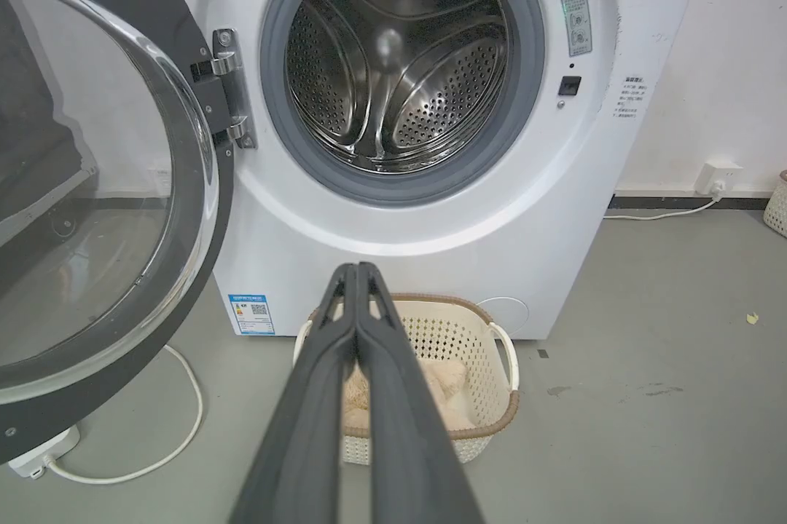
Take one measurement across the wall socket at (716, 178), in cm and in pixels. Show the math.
True span ≈ 10.4 cm
Opposite edges: (709, 194), (726, 160)
Span in pixels = sqrt((726 - 709)^2 + (194 - 160)^2) = 38 px
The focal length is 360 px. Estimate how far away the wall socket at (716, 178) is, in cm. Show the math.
Depth = focal length * true span / span in pixels = 360 * 10.4 / 38 = 98.5 cm
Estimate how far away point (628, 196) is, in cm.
107.6
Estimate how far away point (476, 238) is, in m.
0.540
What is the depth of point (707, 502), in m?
0.475
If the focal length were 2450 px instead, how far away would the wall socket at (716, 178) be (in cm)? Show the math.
Depth = focal length * true span / span in pixels = 2450 * 10.4 / 38 = 670.5 cm
